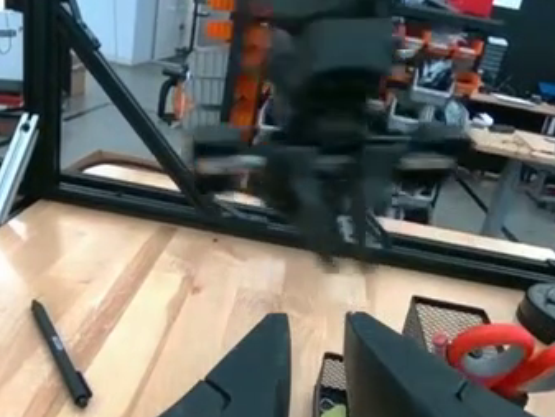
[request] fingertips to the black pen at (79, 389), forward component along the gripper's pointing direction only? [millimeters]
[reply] 210 millimeters.
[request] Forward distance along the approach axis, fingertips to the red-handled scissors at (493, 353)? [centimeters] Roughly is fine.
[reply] 13 centimeters.
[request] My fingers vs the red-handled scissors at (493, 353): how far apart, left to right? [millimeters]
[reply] Right 104 millimeters.
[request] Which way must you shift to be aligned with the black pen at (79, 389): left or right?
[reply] Left.
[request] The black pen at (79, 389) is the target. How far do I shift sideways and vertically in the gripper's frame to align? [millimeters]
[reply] Left 137 millimeters, then down 167 millimeters.
